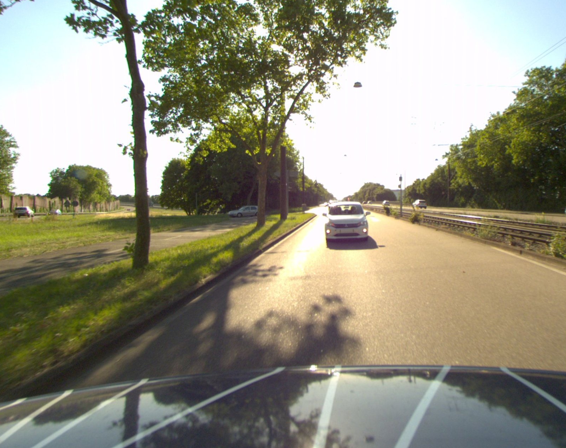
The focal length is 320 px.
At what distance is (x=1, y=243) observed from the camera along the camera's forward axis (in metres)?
15.5

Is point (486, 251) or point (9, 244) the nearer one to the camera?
point (486, 251)

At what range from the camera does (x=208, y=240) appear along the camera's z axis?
562 inches

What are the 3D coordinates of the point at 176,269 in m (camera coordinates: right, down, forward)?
(-2.24, 0.98, 7.77)

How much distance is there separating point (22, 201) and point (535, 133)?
321 ft

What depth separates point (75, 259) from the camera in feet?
37.0

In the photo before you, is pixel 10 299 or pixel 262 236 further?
pixel 262 236

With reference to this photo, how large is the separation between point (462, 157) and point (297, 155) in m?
36.4

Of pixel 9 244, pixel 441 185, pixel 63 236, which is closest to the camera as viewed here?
pixel 9 244

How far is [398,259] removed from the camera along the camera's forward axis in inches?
332

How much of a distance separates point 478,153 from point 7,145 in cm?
8605

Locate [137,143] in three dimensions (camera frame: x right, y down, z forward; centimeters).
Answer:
(-278, -162, 694)

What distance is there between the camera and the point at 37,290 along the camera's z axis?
779 centimetres

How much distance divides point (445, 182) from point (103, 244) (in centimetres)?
7337

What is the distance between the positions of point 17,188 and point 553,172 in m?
89.6

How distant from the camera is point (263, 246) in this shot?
1134cm

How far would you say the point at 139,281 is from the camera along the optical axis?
686 centimetres

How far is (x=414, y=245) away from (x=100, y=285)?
345 inches

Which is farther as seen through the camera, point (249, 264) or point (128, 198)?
point (249, 264)

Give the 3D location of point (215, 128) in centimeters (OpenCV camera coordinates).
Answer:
(-358, -540, 1879)

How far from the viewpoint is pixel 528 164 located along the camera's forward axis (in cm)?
3541

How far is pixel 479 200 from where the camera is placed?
2105 inches

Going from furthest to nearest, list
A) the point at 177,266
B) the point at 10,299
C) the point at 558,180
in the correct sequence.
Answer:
the point at 558,180 → the point at 177,266 → the point at 10,299
